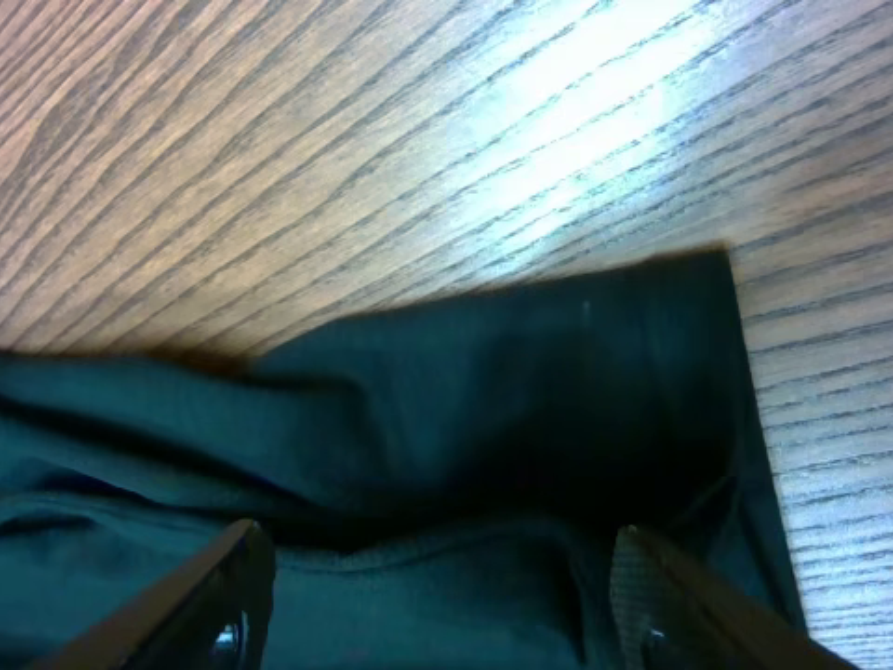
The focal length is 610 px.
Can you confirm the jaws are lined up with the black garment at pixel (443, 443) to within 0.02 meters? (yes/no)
no
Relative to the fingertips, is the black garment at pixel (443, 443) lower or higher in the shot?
higher
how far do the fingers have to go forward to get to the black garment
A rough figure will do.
0.08 meters
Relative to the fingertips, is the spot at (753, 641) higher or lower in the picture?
lower
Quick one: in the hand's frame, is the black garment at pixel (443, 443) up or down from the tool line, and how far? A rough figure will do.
down: 0.04 meters
